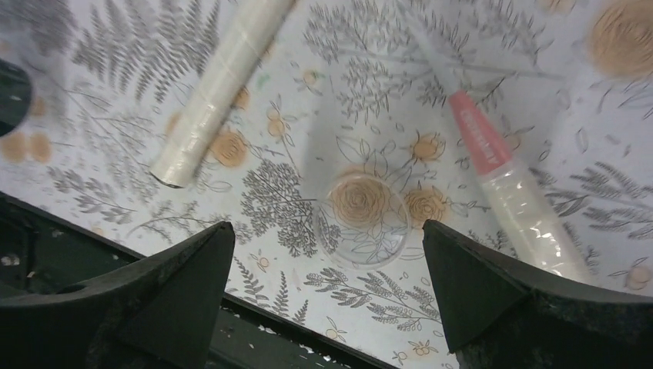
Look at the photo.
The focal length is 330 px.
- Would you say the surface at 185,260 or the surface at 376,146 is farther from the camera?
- The surface at 376,146.
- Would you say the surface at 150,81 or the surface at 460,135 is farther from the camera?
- The surface at 150,81.
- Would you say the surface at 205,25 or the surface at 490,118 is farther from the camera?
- The surface at 205,25.
